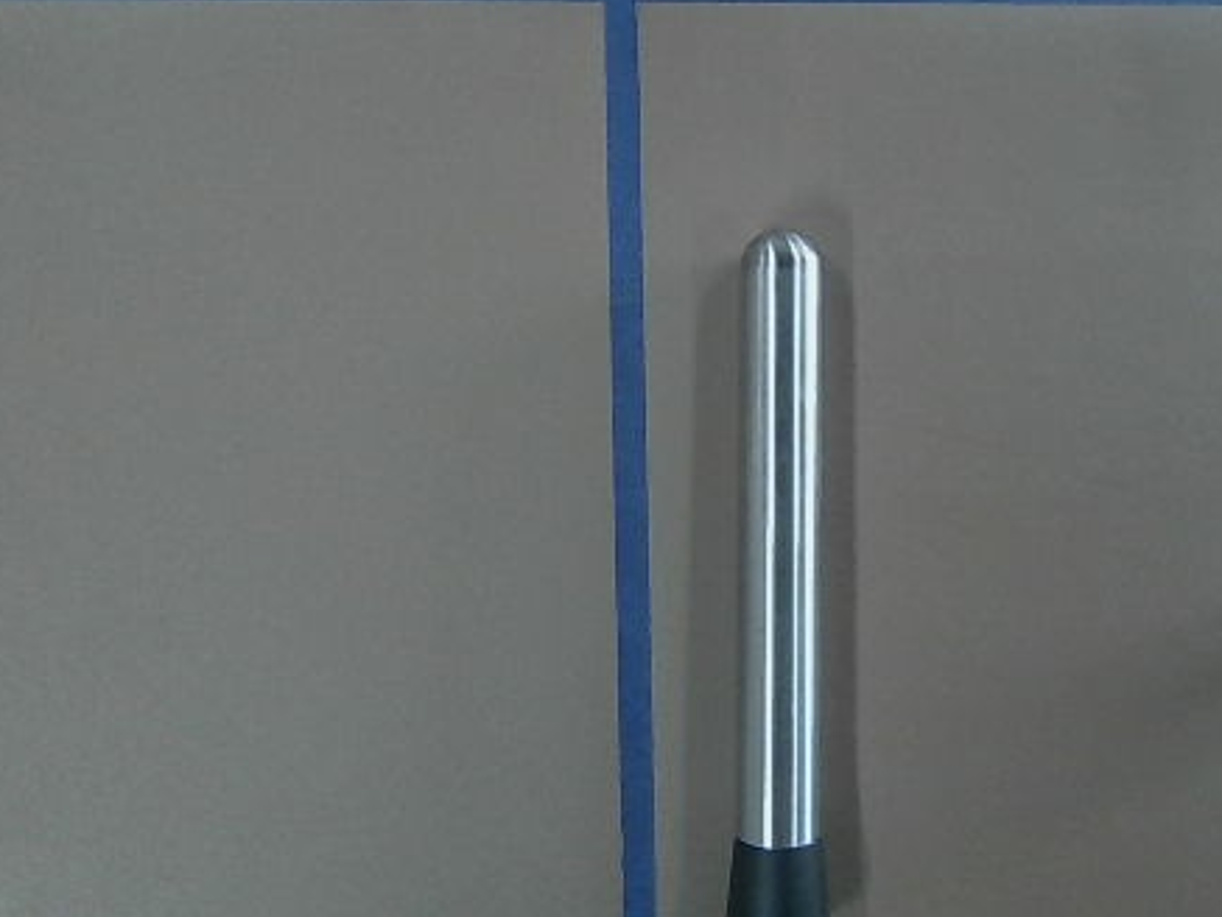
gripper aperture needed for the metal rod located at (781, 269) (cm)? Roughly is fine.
2 cm
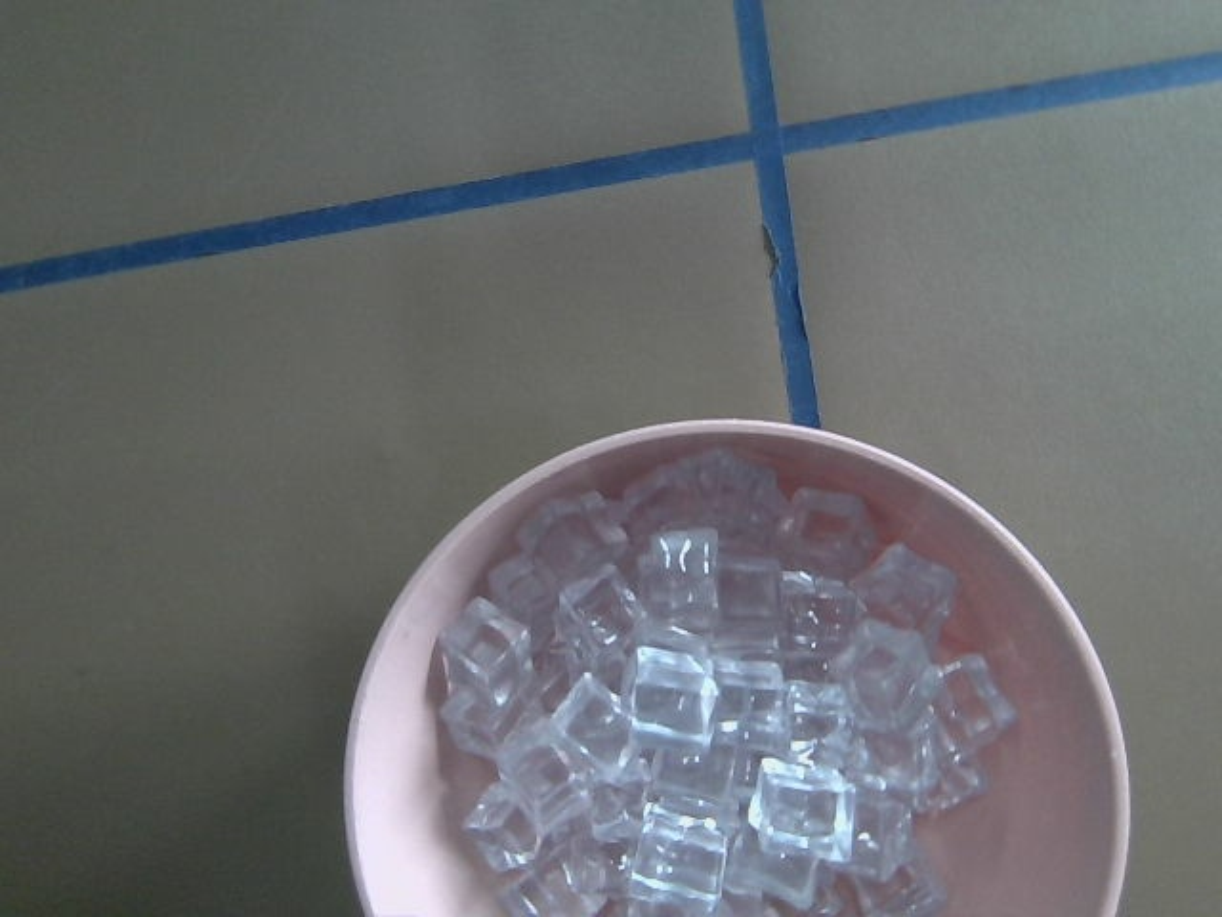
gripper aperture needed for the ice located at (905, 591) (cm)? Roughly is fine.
3 cm
